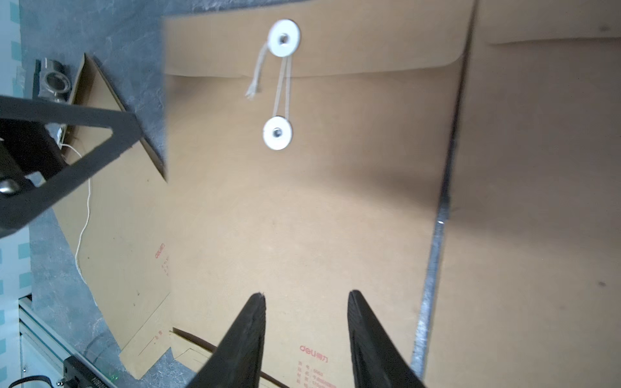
What is the depth gap between the gripper fingertips and the button seen at (277,130), along the approach direction only?
Options: 4.9 inches | 2.6 inches
4.9 inches

hand lined up w/ the button seen at (277,130) to within 1.1 inches?
Options: Yes | No
No

